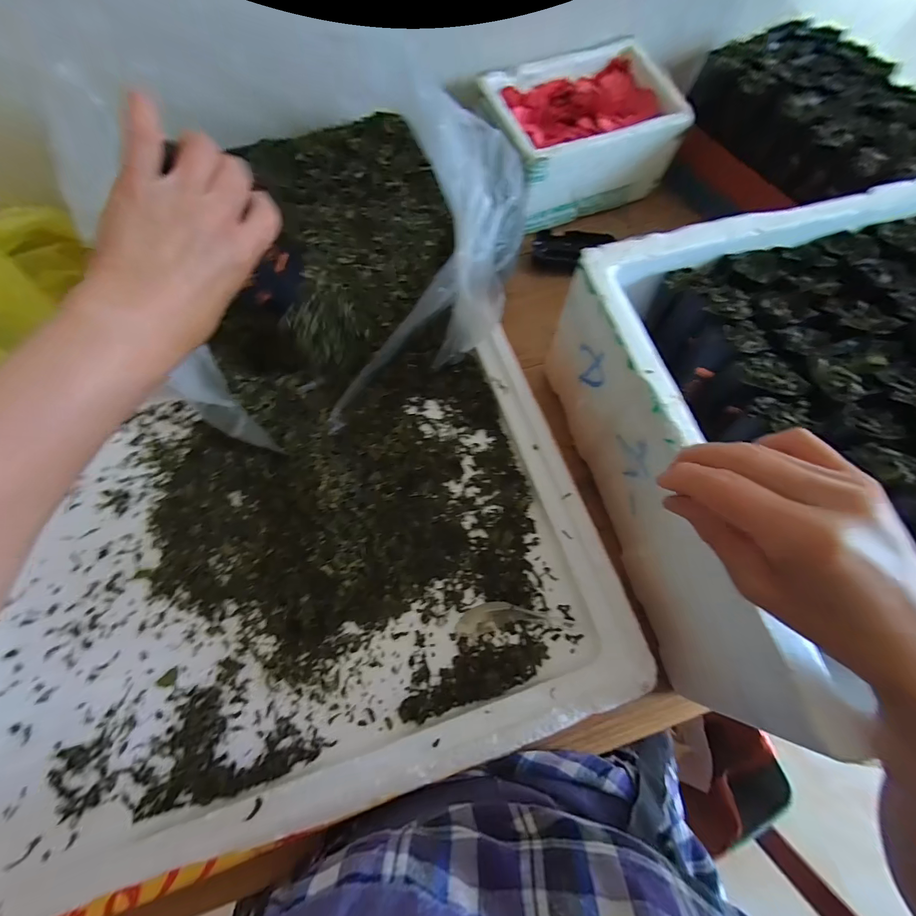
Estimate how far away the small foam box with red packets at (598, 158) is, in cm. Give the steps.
Edges: (520, 160), (689, 105)
Actual size ≈ 24.1 cm
Apparent size = sqrt((689 - 520)^2 + (160 - 105)^2) = 178 px
Focal length ≈ 390 px
Depth = focal length * actual size / apparent size = 390 * 24.1 / 178 = 52.8 cm
